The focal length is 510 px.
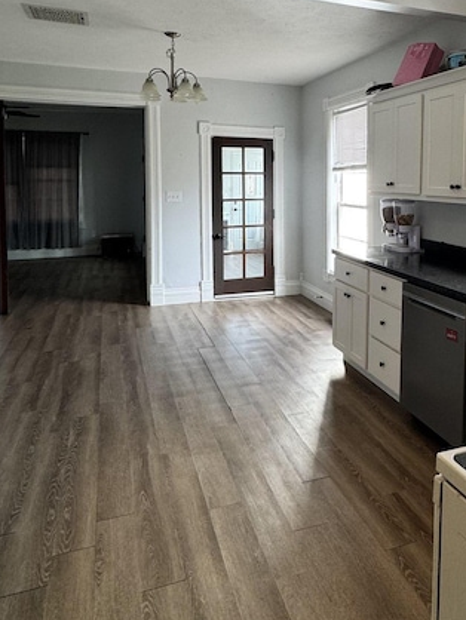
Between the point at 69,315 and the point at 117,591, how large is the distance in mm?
4152

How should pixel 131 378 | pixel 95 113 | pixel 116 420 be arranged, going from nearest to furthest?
pixel 116 420
pixel 131 378
pixel 95 113

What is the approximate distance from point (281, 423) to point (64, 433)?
1.24 meters

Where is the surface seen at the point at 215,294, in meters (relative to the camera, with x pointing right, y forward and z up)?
(-0.16, 6.53, 0.26)

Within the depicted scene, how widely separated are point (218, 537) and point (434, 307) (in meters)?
1.51

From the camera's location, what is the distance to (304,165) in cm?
620

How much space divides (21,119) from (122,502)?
8261 millimetres

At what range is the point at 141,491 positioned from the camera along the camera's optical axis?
2.74 metres

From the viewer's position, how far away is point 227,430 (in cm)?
324

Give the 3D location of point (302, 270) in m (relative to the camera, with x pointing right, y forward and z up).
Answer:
(0.92, 6.62, 0.55)

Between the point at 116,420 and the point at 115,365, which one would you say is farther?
the point at 115,365

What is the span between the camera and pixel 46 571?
7.58 feet

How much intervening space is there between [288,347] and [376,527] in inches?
94.5

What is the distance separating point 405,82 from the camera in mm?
3285

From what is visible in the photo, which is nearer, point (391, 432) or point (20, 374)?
point (391, 432)

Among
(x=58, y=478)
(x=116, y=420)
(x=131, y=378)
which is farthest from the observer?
(x=131, y=378)

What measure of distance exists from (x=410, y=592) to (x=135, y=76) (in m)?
5.45

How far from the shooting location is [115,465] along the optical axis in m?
2.99

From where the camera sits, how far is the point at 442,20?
323 centimetres

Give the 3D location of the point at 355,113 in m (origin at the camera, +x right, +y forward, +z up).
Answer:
(1.26, 4.90, 2.04)

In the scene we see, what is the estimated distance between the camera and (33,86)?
548cm

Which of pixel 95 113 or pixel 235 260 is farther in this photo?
pixel 95 113

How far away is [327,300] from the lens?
19.5 ft
